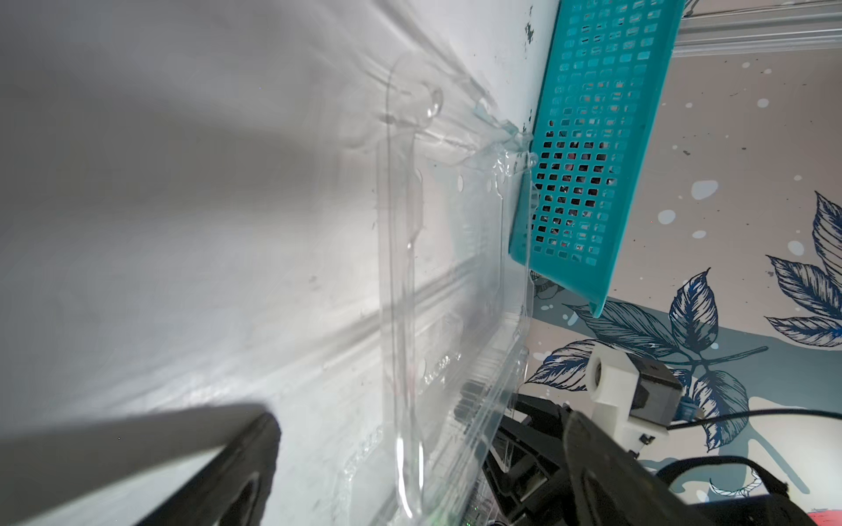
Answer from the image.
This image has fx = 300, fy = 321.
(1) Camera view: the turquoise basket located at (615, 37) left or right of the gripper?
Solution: Right.
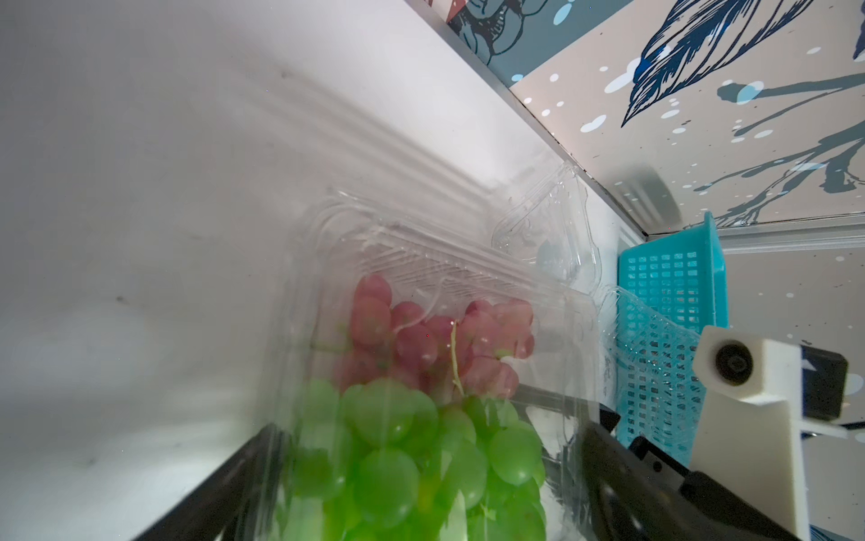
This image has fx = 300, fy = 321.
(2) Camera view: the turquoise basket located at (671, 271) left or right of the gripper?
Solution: Right.
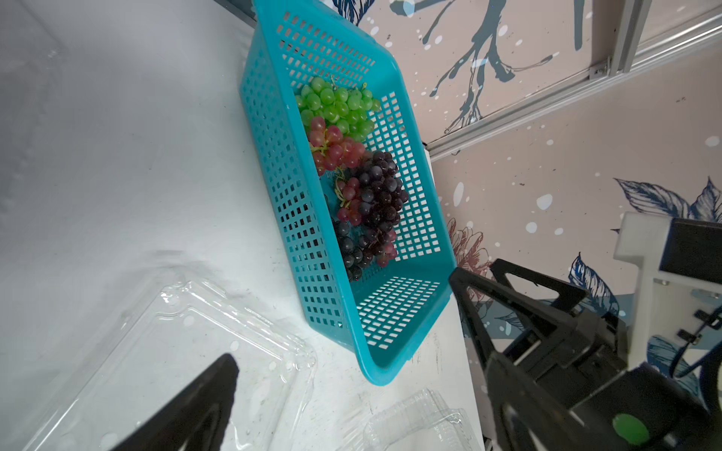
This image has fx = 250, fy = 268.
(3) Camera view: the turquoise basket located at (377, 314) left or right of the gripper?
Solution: Right.
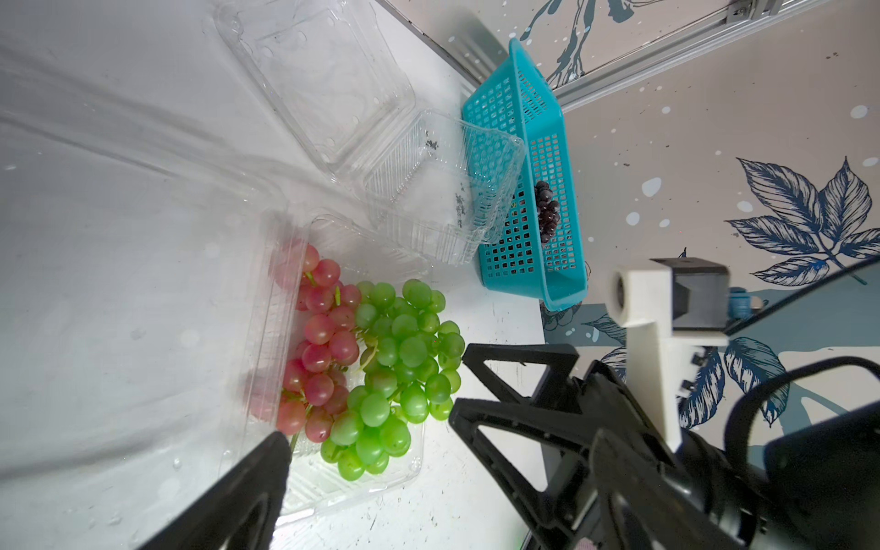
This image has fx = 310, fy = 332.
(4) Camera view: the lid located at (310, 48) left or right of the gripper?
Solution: Left.
